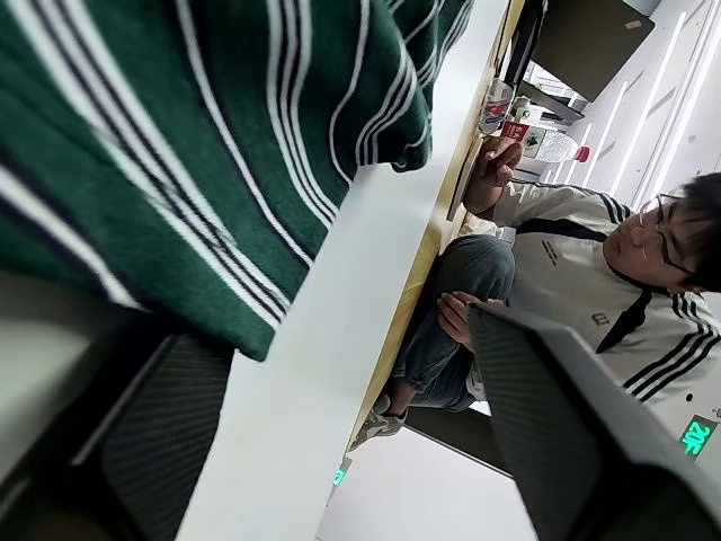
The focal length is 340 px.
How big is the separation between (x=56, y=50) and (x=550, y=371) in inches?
3.75

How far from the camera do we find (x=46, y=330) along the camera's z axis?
65 millimetres

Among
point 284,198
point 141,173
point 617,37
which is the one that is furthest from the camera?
point 617,37

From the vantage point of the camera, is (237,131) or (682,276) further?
(682,276)

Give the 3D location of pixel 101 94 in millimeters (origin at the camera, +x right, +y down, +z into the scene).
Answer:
(-43, -33, 58)

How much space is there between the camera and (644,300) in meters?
0.767

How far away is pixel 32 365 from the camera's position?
0.064 meters

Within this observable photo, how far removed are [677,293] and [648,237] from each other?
0.158 meters

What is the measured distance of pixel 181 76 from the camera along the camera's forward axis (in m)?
0.066

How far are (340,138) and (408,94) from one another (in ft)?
0.101

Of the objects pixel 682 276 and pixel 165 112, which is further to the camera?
pixel 682 276

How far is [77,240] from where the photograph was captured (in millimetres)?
60

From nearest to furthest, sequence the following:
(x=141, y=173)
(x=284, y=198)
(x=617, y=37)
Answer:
1. (x=141, y=173)
2. (x=284, y=198)
3. (x=617, y=37)

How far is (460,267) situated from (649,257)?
388 mm

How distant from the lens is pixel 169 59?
0.209 ft

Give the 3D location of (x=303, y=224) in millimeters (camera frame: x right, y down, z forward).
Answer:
(-18, -22, 114)

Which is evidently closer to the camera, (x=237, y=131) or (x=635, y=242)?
(x=237, y=131)

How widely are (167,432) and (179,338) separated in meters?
0.020

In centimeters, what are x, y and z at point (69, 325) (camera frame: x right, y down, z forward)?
(-5.6, 0.7, 6.7)

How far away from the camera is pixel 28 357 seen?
0.207 ft

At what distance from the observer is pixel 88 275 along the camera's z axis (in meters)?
0.064

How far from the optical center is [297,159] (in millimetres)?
99
